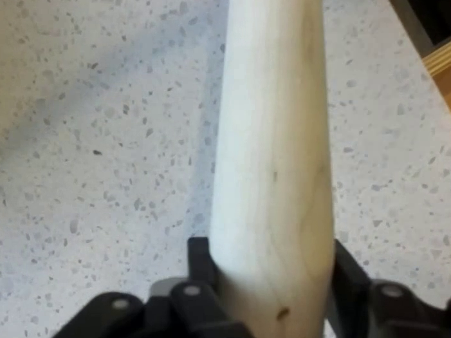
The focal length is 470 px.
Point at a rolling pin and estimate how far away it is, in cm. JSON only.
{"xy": [273, 147], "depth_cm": 15.6}
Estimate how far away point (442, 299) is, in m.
0.218
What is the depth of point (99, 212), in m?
0.220
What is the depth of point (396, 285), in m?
0.131
